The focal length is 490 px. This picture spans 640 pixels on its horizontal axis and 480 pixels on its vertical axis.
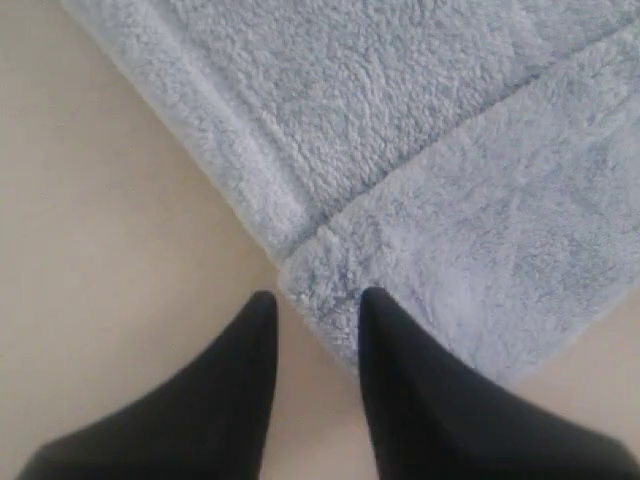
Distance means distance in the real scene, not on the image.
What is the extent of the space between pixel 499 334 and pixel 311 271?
67 millimetres

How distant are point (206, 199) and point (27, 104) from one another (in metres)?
0.05

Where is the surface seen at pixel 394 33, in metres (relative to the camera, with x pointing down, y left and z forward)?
(-0.053, -0.022, 0.142)

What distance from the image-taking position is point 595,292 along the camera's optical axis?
161mm

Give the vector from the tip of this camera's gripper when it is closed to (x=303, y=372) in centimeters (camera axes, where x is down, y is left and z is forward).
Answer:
(1.7, 0.6, 3.5)

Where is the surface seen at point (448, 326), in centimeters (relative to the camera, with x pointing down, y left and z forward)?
(3.4, -4.1, 15.6)

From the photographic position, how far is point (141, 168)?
0.14 m

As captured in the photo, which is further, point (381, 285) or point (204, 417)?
point (381, 285)

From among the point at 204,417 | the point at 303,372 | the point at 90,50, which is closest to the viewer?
the point at 204,417

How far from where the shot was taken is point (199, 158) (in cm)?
13.8

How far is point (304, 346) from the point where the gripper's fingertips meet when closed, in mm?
34

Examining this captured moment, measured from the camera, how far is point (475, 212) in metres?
0.15

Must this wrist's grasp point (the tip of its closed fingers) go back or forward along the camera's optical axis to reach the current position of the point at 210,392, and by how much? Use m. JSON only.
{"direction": "back", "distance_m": 0.048}

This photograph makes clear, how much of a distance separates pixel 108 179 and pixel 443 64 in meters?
0.10

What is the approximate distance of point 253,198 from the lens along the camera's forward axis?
141 millimetres

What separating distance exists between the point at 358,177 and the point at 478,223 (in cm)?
4.0

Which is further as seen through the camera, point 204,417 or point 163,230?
point 163,230

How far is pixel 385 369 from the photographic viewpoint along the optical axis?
0.09 m

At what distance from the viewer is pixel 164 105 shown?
134 mm

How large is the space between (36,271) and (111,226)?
0.085ft

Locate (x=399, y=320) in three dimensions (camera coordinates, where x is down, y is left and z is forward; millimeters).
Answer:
(20, -16, 98)

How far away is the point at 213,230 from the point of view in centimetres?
14.7

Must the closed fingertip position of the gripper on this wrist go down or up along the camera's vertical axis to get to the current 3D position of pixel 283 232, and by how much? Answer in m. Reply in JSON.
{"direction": "up", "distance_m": 0.028}

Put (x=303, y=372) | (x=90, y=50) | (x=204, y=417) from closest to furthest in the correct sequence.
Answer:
1. (x=204, y=417)
2. (x=90, y=50)
3. (x=303, y=372)

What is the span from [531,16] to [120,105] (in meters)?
0.12

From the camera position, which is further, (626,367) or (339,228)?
(626,367)

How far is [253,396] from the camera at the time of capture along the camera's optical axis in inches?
3.14
